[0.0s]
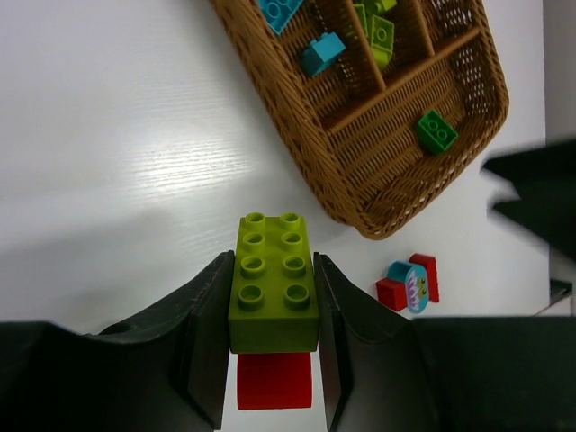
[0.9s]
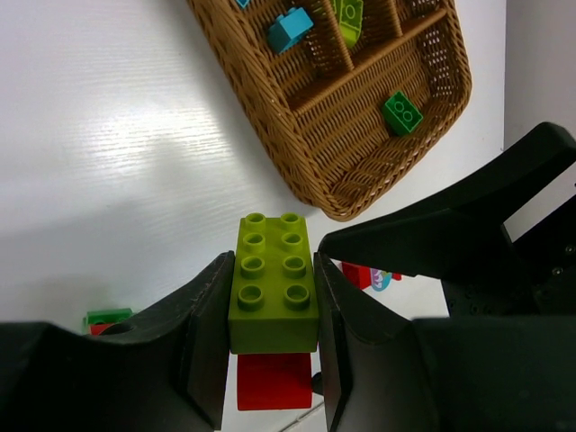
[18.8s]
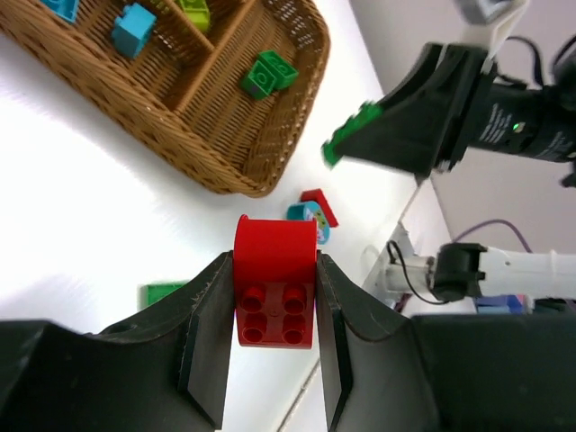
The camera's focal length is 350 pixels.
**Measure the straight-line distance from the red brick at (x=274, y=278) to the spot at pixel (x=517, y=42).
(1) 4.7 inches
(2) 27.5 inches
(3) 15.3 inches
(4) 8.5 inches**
2

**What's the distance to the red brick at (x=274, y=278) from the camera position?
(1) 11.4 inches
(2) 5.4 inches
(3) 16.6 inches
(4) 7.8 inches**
2

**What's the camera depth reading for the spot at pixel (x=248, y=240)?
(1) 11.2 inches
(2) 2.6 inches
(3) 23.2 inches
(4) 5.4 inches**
4

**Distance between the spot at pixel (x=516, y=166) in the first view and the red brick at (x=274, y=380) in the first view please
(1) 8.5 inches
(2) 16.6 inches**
1

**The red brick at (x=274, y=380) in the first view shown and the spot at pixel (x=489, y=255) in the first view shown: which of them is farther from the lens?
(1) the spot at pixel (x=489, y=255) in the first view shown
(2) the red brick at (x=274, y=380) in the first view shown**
1

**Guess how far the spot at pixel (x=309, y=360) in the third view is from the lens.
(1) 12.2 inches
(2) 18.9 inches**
2

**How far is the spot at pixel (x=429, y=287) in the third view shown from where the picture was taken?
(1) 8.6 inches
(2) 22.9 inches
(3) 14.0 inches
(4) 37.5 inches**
2

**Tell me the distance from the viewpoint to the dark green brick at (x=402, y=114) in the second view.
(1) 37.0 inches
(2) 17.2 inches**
2

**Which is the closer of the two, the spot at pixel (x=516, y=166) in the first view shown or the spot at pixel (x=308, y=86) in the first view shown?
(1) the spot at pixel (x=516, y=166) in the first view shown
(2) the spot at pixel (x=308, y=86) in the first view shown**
1

